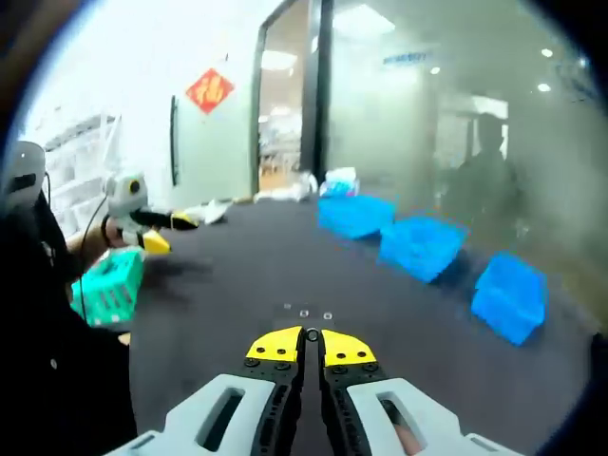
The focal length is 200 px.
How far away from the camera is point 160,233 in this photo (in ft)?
1.339

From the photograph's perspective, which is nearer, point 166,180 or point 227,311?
point 227,311

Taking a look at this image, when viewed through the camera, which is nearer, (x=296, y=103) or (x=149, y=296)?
(x=149, y=296)

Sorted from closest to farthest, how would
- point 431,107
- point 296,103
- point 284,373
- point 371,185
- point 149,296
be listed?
point 284,373
point 149,296
point 431,107
point 371,185
point 296,103

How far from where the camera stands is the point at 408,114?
0.489 meters

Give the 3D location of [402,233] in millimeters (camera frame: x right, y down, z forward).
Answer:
(175, -2, 370)

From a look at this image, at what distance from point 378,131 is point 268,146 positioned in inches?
49.12

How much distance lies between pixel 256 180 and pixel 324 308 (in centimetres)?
167.8

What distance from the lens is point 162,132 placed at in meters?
1.145

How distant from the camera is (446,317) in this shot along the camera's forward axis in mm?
205

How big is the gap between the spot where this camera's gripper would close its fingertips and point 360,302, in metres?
0.131

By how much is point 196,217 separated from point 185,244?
0.131m

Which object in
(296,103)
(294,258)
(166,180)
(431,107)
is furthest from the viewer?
(166,180)

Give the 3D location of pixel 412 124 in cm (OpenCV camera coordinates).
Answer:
(30.2, -33.3, 49.3)

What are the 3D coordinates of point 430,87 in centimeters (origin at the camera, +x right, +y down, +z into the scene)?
(34.0, -42.5, 39.2)

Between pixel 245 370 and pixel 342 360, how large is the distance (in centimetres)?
4.0

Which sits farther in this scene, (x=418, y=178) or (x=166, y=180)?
(x=166, y=180)

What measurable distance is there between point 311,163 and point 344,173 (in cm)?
24.8

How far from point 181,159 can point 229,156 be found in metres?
0.426

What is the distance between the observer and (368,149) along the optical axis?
0.671m

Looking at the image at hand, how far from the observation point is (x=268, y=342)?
0.273ft

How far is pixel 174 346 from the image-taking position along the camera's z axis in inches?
6.03

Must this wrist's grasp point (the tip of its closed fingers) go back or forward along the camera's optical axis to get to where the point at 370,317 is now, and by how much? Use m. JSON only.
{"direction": "forward", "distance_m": 0.090}

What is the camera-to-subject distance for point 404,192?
0.593 m

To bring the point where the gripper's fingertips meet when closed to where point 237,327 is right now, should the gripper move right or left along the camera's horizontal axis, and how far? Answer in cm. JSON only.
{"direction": "left", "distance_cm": 9.7}

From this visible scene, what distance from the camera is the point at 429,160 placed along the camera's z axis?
0.485 metres

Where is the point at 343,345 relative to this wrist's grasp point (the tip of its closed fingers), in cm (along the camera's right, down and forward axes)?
(0.3, -0.1, -4.1)
